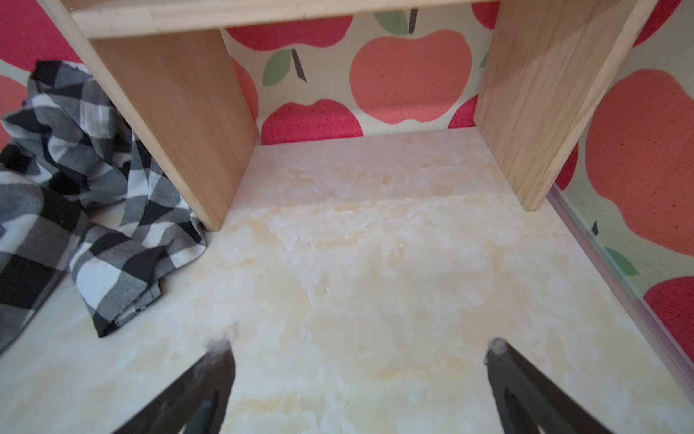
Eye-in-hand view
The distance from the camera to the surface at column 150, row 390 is 0.229 m.
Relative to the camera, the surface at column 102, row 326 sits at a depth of 0.258 m.
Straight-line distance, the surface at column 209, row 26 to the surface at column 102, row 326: 0.269 m.
